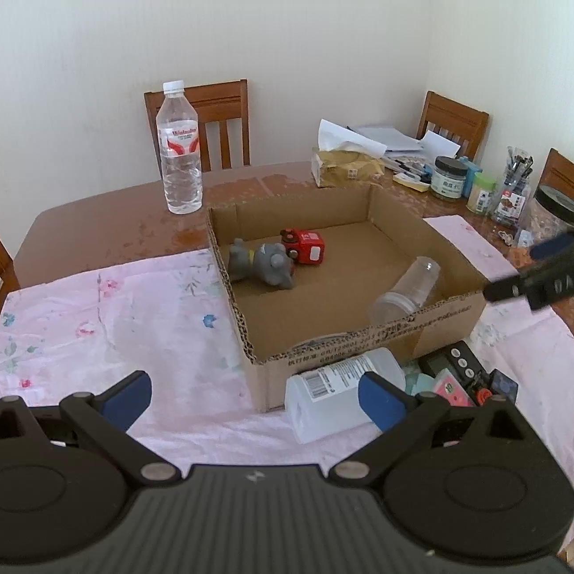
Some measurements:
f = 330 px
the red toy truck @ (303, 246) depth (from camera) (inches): 14.8
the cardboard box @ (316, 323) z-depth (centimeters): 32.7
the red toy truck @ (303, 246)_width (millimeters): 49
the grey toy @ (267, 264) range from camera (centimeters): 34.6
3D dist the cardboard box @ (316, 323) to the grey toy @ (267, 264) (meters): 0.081
